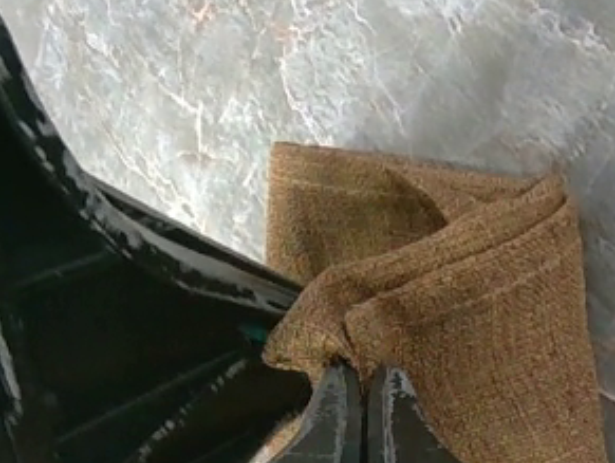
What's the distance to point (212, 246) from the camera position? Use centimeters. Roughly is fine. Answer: Approx. 17 cm
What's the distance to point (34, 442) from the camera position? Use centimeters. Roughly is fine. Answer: Approx. 11 cm
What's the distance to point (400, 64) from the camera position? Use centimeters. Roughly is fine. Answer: Approx. 20 cm
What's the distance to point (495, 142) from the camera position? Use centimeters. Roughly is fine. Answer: Approx. 18 cm
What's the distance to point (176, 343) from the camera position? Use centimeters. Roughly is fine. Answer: Approx. 14 cm
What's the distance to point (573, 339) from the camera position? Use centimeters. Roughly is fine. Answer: Approx. 15 cm
